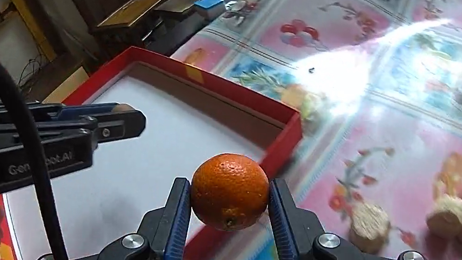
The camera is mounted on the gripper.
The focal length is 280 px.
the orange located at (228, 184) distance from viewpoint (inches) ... 4
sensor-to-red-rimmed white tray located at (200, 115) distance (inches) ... 11
